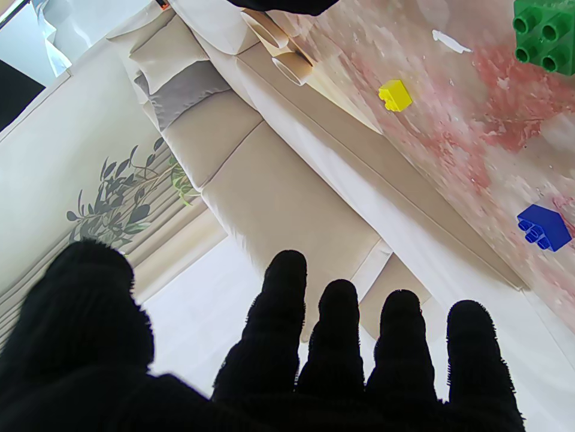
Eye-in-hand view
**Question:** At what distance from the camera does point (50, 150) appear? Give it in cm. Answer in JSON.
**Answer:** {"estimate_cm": 94.3}

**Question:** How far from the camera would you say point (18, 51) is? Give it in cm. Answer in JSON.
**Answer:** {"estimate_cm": 263.1}

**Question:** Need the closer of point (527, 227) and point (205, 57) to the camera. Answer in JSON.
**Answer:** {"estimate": "point (527, 227)"}

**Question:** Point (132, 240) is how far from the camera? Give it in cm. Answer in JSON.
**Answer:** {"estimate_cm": 73.7}

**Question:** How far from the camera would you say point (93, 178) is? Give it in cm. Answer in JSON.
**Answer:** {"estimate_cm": 84.6}

